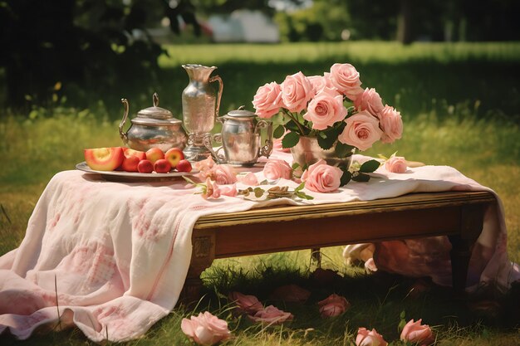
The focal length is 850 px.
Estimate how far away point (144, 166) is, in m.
4.004
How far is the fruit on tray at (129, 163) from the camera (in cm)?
402.3
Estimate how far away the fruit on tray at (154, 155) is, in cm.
407.8
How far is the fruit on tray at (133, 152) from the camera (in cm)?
408.2
